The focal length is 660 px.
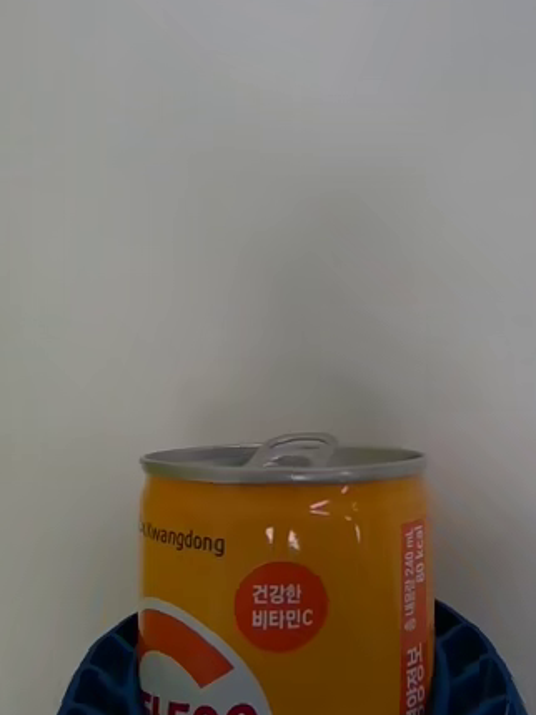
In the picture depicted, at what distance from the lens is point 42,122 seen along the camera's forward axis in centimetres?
19.7

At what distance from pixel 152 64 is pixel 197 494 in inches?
5.18

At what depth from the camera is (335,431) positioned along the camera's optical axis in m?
0.153

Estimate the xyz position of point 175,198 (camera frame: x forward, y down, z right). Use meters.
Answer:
(0.177, -0.042, -0.024)

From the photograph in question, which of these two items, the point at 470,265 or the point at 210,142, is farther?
the point at 210,142

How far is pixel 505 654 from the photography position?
133mm

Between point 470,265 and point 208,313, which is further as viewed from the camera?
point 208,313

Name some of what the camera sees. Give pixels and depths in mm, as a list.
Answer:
- orange can (283,644): 98 mm

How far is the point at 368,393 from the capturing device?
152 millimetres

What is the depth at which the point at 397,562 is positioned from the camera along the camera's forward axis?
4.12 inches

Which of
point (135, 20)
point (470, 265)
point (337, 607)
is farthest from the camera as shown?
point (135, 20)

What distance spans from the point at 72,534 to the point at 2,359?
5.5cm

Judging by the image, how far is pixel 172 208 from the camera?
0.177 metres

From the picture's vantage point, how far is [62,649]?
17.3 centimetres

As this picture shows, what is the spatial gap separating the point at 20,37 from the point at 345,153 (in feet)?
0.365

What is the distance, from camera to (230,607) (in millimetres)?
100

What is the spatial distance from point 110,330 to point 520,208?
10.7 cm

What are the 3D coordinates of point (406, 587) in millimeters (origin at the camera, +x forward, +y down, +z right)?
(105, 38, 23)
